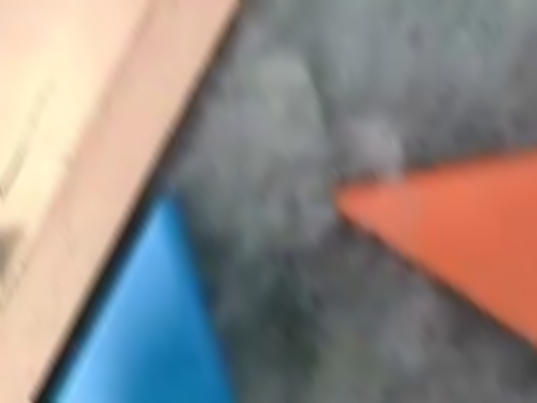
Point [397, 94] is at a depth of 5.4 in.
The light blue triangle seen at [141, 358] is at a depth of 5.2 in.
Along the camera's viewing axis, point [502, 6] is 5.4 in out.
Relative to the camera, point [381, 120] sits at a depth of 5.4 in.
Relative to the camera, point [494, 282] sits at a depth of 5.3 in.
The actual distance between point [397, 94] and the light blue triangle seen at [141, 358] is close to 2.1 in.
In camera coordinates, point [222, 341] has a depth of 5.5 in.
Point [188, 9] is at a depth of 4.9 in.
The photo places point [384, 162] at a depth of 5.4 in.
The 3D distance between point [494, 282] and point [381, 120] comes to 1.1 in.
